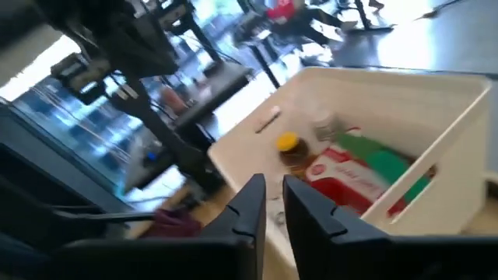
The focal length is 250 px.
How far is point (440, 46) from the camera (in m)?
2.154
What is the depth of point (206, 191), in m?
0.831
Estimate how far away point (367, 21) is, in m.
3.232
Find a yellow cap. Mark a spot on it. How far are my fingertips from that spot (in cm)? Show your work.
Where the fingertips would meet: at (280, 181), depth ~ 10.9 cm
Yellow cap: at (288, 141), depth ~ 56.5 cm
Ahead = object depth - fingertip depth = 56.5 - 10.9 = 45.6 cm
Right of the fingertips ~ 6.2 cm
Down from the fingertips ~ -1.2 cm
Straight-line distance = sqrt(ahead**2 + right**2 + down**2) = sqrt(45.6**2 + 6.2**2 + (-1.2)**2) = 46.0 cm
